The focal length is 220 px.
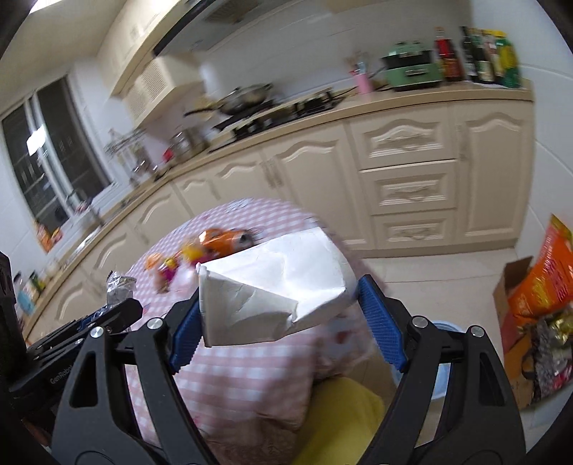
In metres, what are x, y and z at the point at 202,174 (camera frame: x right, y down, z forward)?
(-0.503, -0.271, 1.210)

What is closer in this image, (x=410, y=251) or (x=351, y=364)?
(x=351, y=364)

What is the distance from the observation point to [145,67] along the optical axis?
1124mm

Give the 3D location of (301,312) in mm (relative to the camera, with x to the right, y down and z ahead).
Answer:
(6, 40, 89)

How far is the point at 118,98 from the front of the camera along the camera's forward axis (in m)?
1.377

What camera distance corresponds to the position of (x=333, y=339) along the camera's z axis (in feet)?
0.766

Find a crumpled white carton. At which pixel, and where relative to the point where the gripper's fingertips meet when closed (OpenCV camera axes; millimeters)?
(272, 285), offset (-8, -7, -33)

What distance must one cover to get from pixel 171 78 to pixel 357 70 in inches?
47.67

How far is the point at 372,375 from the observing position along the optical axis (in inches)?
25.40

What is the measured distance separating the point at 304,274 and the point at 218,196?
126.0 centimetres

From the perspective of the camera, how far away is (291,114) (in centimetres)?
108.2

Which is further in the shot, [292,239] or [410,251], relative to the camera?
[410,251]

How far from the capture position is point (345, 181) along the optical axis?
903 millimetres

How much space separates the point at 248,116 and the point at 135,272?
3.052ft

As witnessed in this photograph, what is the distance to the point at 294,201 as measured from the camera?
1.080 m

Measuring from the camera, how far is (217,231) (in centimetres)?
31.3

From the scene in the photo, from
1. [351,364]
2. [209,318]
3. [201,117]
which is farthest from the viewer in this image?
[201,117]

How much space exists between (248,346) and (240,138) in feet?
3.448
